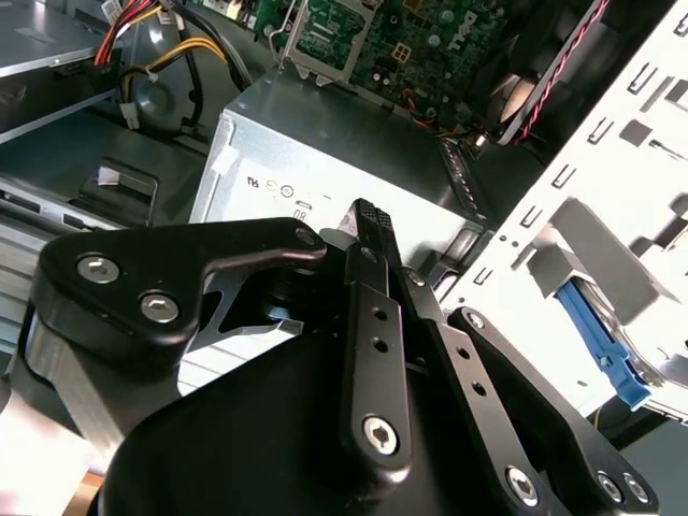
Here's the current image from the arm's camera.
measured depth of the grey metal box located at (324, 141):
8.3 inches
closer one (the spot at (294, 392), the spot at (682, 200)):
The spot at (294, 392)
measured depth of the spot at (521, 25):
9.1 inches
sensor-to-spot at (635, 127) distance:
12.8 inches
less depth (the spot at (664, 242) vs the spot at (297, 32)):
The spot at (297, 32)
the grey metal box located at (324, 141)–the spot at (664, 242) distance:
13.5 inches
